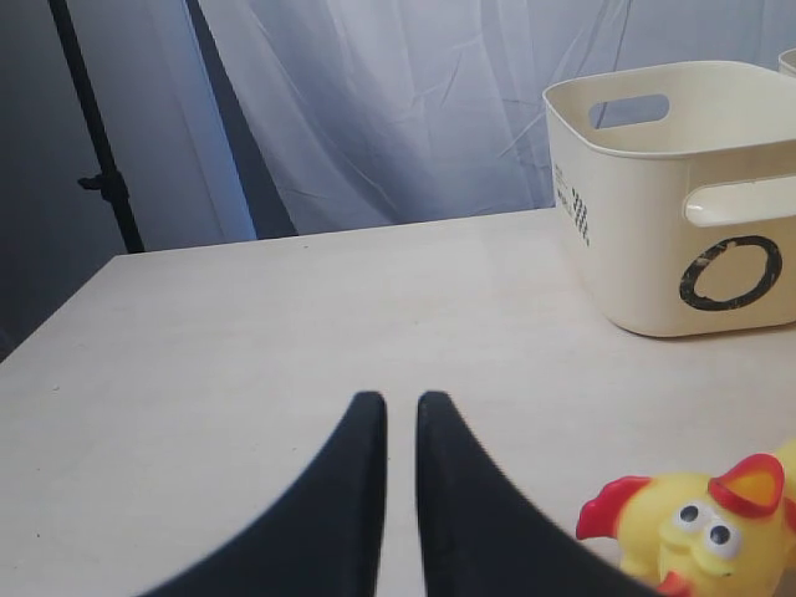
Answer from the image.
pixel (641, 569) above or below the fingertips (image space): below
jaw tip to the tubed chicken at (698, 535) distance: 17.3 centimetres
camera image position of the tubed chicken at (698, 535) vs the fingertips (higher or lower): lower
